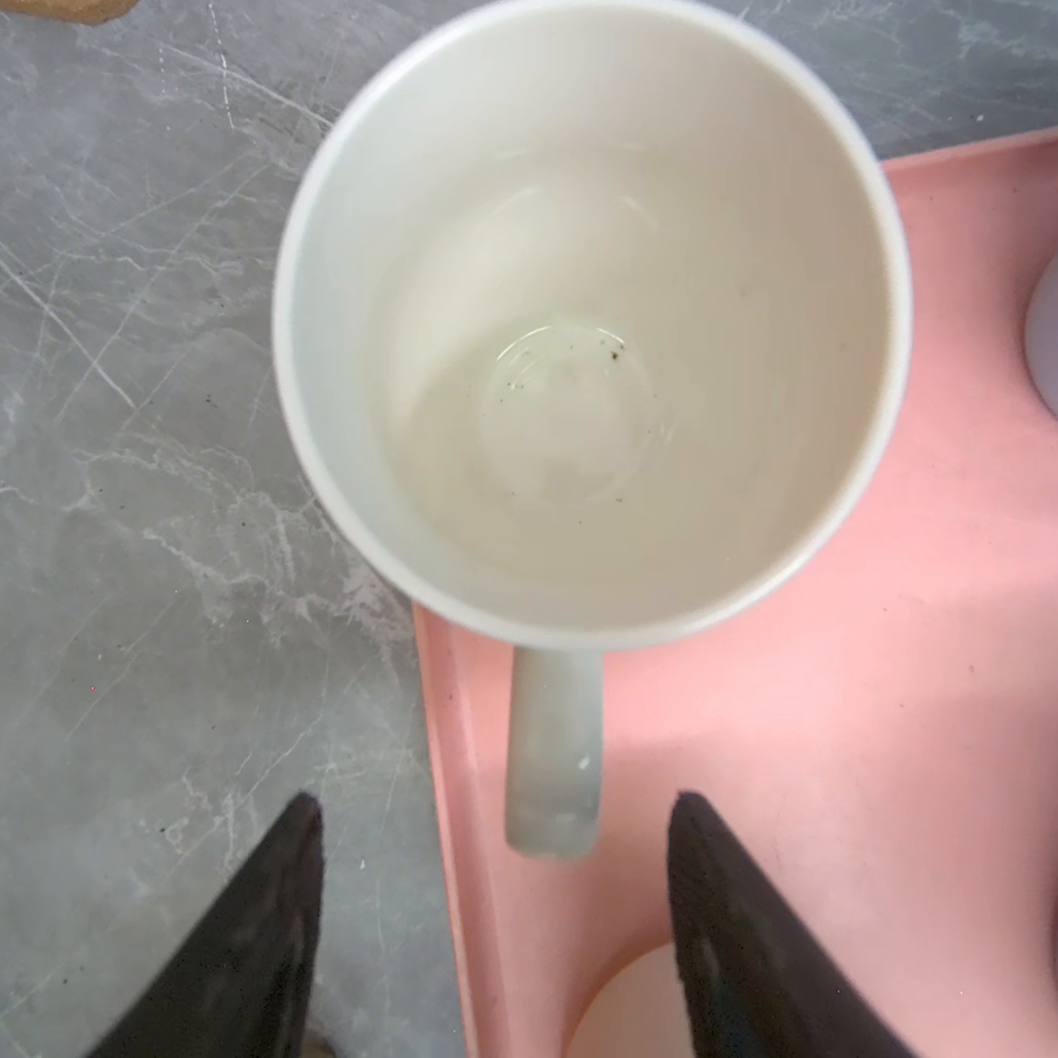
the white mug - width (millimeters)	80
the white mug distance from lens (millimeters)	117
